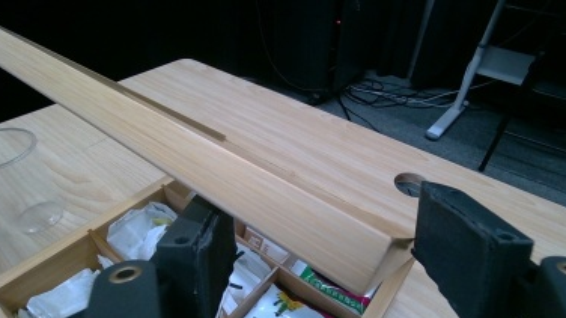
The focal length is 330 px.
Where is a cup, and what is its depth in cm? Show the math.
Location: (21, 204)
Endpoints: (21, 128), (21, 229)
Span in the image = 229 - 128 = 101 px
Real span ≈ 10.5 cm
Distance from the camera = focal length × real span / span in the image = 330 × 10.5 / 101 = 34.3 cm
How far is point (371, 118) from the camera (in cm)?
189.9
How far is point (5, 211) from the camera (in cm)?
32.5
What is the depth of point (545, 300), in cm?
5.9
